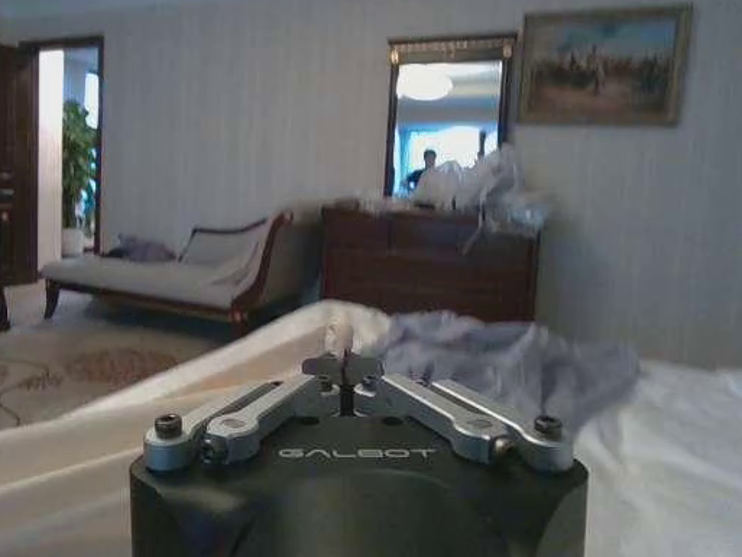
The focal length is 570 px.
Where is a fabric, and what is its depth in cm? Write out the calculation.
Location: (517, 363)
Edge pixels: (382, 337), (622, 393)
Apparent size = √((622 − 382)² + (393 − 337)²) = 246 px
Physical size ≈ 46.9 cm
Depth = focal length × physical size / apparent size = 570 × 46.9 / 246 = 108.7 cm
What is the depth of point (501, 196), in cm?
283.8
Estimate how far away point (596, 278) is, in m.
3.09
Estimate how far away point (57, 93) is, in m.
4.91
